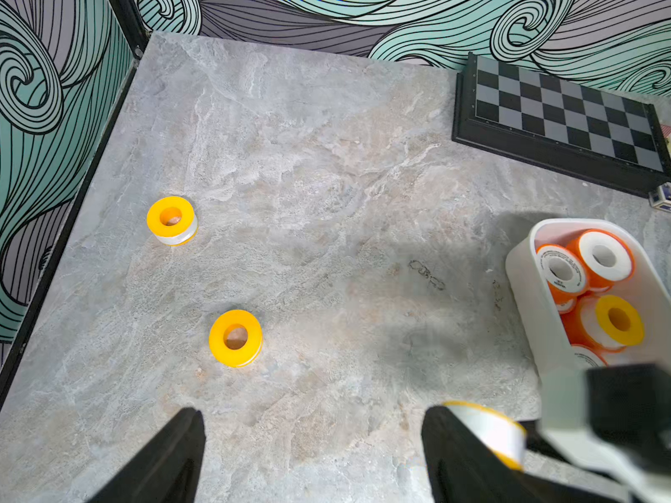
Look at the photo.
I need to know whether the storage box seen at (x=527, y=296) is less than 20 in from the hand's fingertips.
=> yes
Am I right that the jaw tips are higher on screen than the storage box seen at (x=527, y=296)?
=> no
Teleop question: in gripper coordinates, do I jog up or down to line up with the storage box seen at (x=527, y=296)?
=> down
